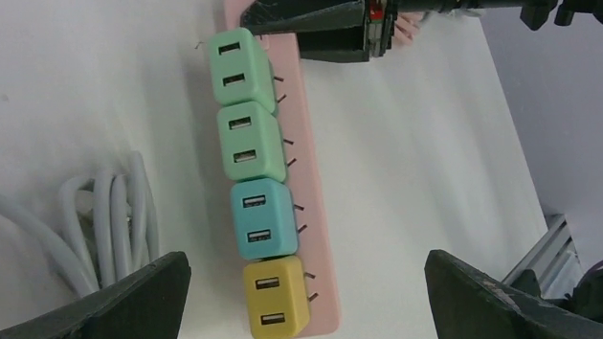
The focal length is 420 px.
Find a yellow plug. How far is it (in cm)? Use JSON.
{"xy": [273, 278], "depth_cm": 21.0}
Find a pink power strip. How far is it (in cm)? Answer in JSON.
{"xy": [280, 48], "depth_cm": 25.4}
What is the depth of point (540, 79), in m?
0.664
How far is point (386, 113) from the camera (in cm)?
41.3
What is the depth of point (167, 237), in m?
0.242
